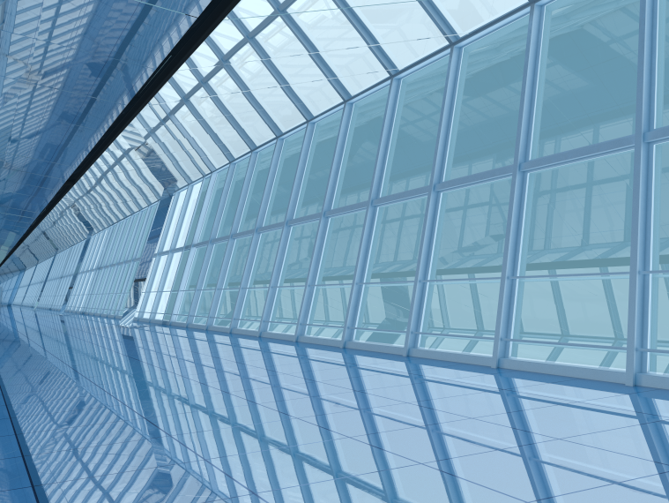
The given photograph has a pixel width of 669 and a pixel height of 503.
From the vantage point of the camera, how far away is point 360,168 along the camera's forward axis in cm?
3826

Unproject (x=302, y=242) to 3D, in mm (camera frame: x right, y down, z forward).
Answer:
(-1429, -468, 34937)

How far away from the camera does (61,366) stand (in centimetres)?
1226

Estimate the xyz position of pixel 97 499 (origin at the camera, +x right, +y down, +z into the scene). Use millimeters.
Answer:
(-1253, 1243, 4498)

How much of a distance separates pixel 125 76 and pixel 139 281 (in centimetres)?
1600

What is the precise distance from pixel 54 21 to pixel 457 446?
18.8 ft

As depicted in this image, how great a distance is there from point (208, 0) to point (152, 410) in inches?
147

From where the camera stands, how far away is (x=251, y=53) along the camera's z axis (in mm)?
8933

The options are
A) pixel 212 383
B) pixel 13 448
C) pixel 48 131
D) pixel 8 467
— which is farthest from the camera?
pixel 48 131

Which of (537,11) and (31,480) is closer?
(31,480)

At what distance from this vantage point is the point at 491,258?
142 feet

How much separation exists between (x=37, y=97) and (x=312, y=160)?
27.1 metres

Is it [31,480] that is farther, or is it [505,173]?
[505,173]

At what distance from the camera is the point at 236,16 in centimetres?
714

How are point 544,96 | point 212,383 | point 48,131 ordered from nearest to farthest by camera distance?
point 212,383
point 48,131
point 544,96

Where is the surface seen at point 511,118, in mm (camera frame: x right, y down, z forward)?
(11097, -8049, 46392)

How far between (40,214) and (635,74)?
41477 millimetres

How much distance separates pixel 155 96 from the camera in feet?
33.6

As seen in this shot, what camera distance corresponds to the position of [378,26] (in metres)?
9.05

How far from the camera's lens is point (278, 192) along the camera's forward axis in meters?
36.5

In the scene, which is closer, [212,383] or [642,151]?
[642,151]

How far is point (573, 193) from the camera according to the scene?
4798cm

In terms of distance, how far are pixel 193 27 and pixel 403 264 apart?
31.1 meters
